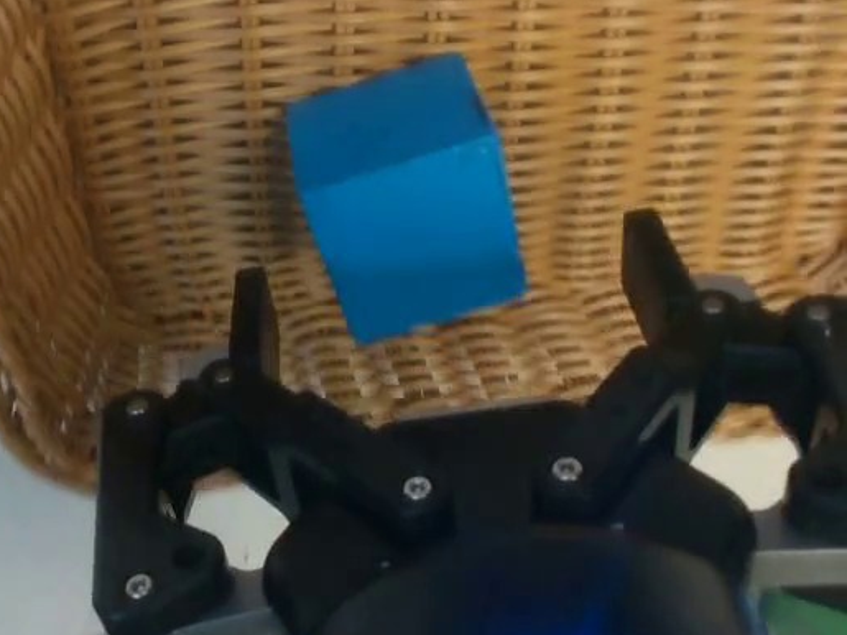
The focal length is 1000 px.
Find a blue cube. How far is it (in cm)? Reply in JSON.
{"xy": [407, 193], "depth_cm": 24.1}
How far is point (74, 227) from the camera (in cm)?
29.5
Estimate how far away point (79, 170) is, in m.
0.290
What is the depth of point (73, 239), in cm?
29.5
